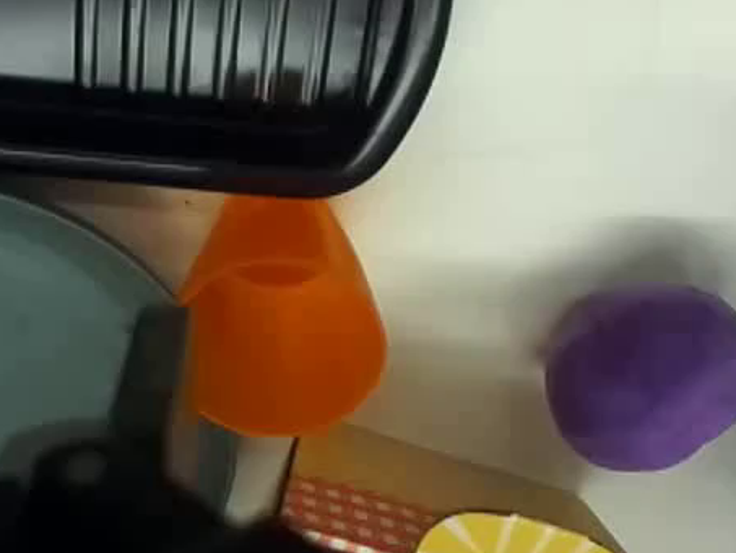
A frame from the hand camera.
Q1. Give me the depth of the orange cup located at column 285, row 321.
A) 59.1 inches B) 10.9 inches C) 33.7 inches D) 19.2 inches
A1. D) 19.2 inches

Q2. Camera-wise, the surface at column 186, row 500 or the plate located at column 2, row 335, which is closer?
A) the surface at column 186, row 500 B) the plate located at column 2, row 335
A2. A) the surface at column 186, row 500

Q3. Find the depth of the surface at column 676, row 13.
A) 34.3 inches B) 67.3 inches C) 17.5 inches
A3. C) 17.5 inches

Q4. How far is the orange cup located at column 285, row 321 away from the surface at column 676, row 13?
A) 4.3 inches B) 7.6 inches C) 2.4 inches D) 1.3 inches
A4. B) 7.6 inches

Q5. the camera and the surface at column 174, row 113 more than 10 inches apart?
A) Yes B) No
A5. A) Yes

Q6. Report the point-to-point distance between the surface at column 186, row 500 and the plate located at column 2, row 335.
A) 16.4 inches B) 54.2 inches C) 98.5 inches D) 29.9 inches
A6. A) 16.4 inches

